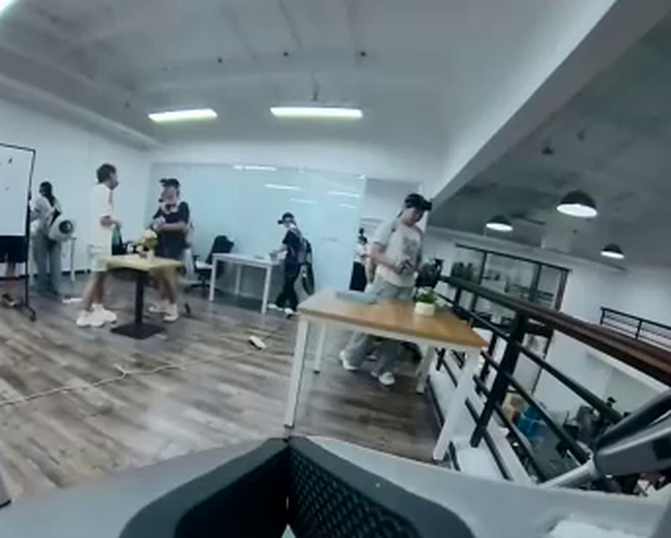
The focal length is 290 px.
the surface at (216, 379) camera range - 1.97m
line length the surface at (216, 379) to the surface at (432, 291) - 1.64m
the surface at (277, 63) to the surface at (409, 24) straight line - 1.99m
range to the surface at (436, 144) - 4.59m
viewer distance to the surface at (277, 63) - 3.90m
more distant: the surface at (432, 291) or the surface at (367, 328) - The surface at (432, 291)
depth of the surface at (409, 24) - 2.87m
